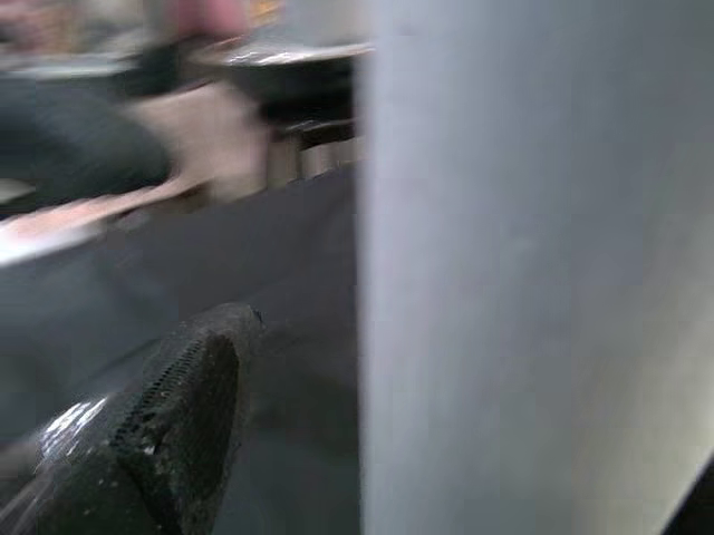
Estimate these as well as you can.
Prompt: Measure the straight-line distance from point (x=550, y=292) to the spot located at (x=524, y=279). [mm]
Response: about 4 mm

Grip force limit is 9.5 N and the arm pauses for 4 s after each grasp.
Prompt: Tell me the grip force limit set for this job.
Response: 9.5 N

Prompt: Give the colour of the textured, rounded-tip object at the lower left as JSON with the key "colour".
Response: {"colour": "black"}

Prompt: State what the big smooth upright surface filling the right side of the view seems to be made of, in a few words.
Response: Metal or smooth plastic

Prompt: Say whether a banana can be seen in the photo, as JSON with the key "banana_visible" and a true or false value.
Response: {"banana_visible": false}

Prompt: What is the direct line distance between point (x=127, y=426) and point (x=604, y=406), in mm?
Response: about 65 mm

